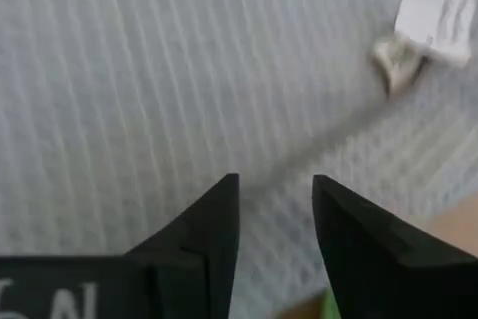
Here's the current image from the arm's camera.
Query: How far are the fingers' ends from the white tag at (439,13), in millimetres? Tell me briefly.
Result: It measures 123 mm.
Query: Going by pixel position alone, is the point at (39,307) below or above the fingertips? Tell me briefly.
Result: The point at (39,307) appears below the fingertips in the picture.
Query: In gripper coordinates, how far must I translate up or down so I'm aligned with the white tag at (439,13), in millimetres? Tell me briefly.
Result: Shift 57 mm up.
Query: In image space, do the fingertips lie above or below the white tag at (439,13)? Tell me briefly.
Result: The fingertips appear below the white tag at (439,13) in the image.
